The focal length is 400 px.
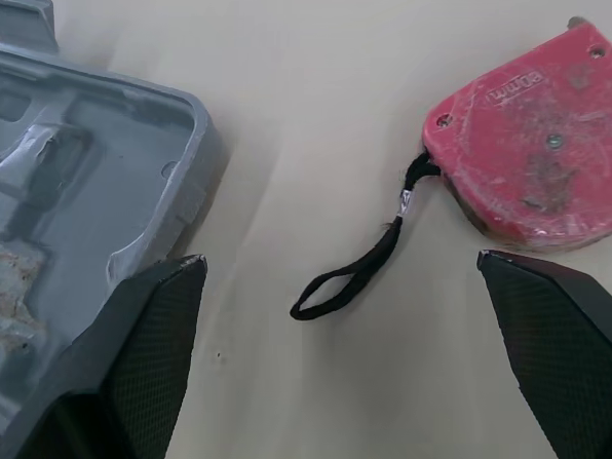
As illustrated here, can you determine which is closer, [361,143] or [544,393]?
[544,393]

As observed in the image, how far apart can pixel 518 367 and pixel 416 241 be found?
53 millimetres

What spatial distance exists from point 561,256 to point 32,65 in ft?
0.716

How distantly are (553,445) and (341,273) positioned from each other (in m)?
0.070

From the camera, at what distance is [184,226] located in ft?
0.454

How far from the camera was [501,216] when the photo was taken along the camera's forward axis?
11.0cm

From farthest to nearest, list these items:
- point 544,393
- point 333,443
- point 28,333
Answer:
point 28,333
point 333,443
point 544,393

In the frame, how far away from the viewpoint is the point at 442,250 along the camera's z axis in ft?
0.419

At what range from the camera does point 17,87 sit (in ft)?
0.630

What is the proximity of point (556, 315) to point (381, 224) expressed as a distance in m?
0.068

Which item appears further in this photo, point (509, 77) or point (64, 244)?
point (64, 244)

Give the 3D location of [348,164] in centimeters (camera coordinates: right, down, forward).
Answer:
(1.5, -2.3, 14.2)

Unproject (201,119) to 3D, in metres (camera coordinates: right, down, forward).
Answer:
(-0.035, -0.037, 0.135)

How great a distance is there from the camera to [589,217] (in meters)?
0.105

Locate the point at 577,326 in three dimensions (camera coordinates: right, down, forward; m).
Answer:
(0.045, 0.016, 0.066)

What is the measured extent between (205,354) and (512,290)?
3.79 inches

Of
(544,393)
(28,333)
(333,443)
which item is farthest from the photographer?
(28,333)

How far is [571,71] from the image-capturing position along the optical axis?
11.7 centimetres

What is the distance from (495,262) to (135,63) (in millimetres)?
179

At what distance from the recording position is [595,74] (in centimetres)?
11.5

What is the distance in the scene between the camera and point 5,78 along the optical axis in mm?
194

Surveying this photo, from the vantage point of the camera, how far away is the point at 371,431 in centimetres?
11.4

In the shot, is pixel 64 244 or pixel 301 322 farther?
pixel 64 244
